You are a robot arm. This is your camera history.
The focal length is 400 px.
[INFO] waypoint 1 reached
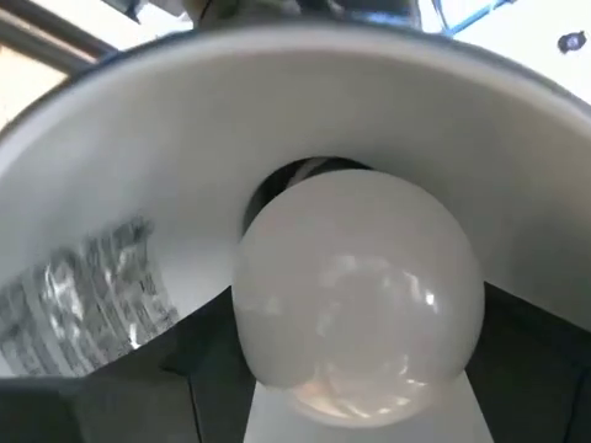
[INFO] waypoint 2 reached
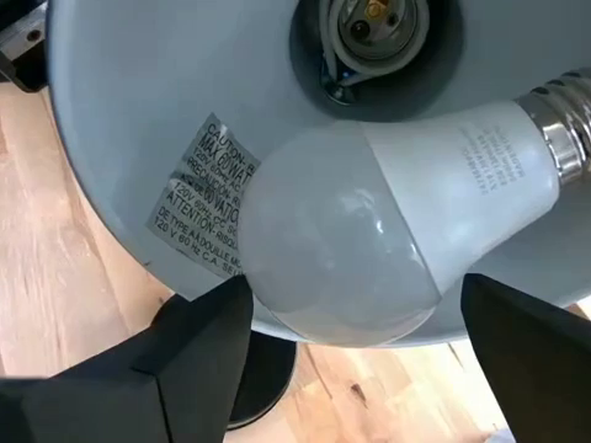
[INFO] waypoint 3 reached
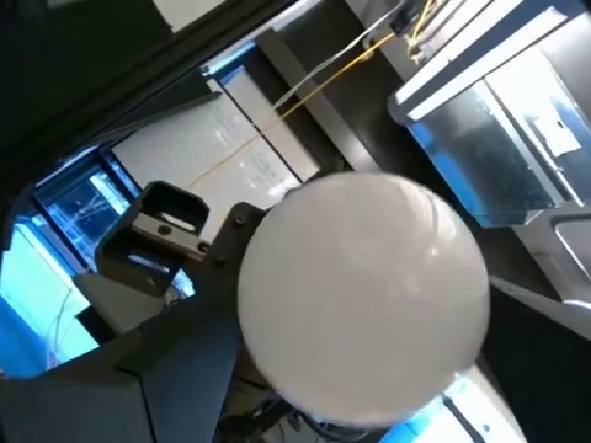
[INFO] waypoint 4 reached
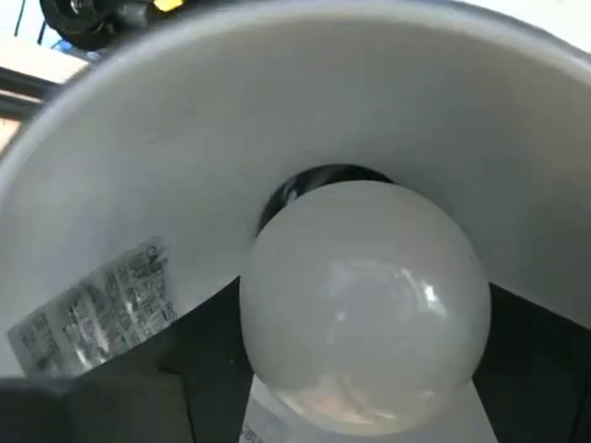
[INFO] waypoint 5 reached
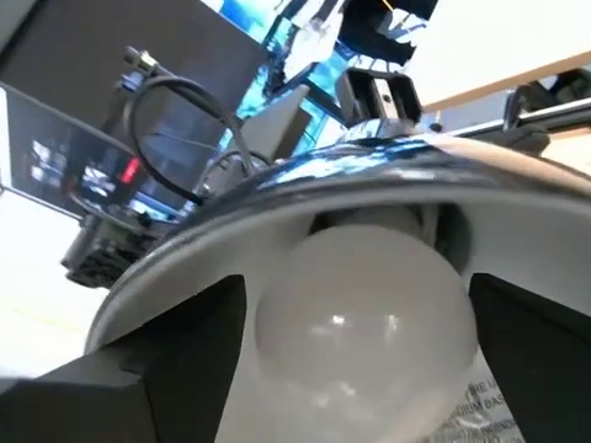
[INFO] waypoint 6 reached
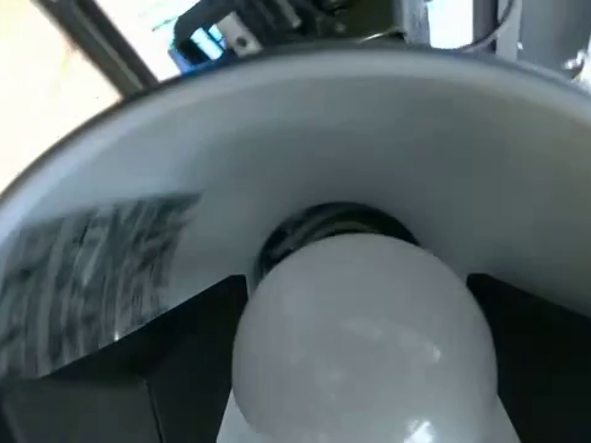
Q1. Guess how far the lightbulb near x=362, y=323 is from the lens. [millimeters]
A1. I'd say 75 mm.

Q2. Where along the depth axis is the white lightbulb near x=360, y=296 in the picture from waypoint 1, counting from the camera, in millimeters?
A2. 73 mm.

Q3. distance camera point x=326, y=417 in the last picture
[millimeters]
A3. I'd estimate 73 mm.

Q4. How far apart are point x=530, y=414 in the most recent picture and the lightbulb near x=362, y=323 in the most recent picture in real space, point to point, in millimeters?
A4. Straight line: 39 mm.

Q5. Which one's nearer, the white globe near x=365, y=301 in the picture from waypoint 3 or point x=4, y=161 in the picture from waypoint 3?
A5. The white globe near x=365, y=301 in the picture from waypoint 3 is nearer the lens.

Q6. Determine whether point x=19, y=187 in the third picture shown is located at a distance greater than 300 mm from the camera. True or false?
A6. true

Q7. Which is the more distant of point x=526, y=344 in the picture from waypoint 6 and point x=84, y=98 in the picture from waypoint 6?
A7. Looks like point x=84, y=98 in the picture from waypoint 6.

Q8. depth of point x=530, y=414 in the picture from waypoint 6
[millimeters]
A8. Roughly 75 mm.

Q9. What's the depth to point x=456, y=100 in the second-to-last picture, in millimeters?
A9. The camera is 746 mm from point x=456, y=100 in the second-to-last picture.

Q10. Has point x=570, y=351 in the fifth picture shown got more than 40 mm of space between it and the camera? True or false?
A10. true

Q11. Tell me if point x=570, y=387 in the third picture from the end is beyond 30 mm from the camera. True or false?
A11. true

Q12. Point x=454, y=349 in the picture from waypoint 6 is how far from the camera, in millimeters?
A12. Its depth is about 74 mm.

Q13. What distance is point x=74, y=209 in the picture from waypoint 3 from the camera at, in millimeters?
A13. Looks like 2825 mm.

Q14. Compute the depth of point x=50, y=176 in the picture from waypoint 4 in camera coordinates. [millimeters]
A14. Point x=50, y=176 in the picture from waypoint 4 sits about 90 mm away.

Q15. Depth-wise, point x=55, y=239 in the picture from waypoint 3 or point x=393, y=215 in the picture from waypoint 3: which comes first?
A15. That's point x=393, y=215 in the picture from waypoint 3.

